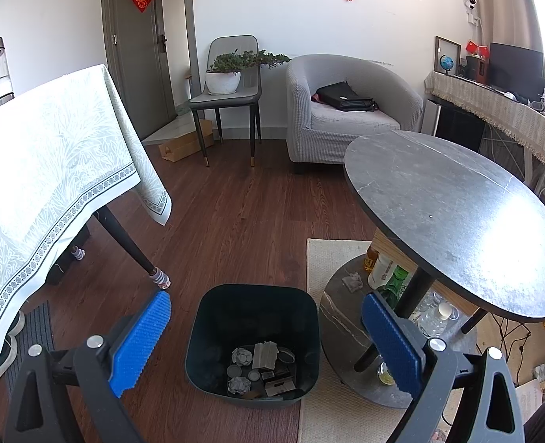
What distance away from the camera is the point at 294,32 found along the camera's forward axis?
4.184ft

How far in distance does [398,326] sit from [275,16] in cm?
182.0

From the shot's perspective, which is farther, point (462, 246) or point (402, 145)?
point (402, 145)

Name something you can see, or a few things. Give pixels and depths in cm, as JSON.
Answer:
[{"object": "dark trash bin", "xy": [252, 309], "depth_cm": 50.9}, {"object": "bottles", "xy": [396, 281], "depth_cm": 42.5}, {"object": "crumpled wad", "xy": [352, 281], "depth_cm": 63.3}]

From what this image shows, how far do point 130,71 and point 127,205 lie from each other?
1513 millimetres

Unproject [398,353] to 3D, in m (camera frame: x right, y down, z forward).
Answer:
(0.048, 0.050, 0.073)

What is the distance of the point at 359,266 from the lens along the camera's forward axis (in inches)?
26.34

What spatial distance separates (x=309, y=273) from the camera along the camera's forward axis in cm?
82.3

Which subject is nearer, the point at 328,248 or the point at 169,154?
the point at 328,248

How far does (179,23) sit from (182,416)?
3.227m

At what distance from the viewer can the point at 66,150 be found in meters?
0.300

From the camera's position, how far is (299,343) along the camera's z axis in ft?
1.809

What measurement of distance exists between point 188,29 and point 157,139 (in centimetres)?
108.7

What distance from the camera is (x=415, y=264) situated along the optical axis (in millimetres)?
362

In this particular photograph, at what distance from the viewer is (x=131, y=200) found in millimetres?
1230

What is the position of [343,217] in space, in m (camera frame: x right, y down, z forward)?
(0.320, -0.018, 1.060)

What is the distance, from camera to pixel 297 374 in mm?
543
